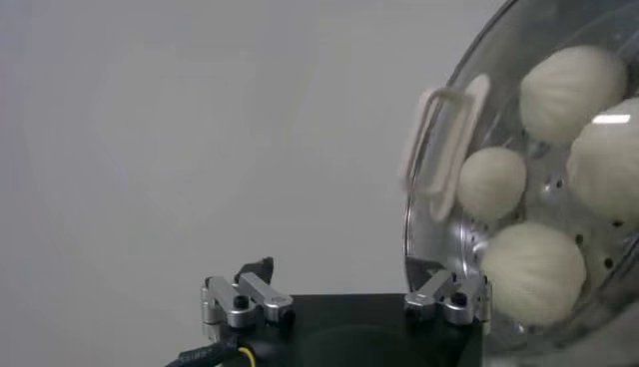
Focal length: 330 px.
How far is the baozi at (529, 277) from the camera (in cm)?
24.8
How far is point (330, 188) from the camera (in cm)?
60.1
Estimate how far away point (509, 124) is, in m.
0.347
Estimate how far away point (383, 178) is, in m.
0.606
